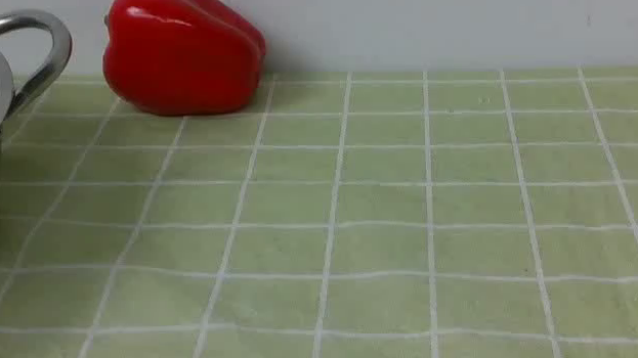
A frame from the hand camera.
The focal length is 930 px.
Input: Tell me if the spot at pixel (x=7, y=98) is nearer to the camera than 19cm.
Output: no
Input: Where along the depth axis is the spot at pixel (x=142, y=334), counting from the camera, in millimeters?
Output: 389mm
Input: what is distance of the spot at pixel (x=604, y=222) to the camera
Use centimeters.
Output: 43.8cm
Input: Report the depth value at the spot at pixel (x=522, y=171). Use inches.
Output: 19.0in
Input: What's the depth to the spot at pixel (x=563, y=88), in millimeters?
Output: 565mm
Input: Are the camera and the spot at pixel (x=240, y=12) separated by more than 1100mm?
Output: no
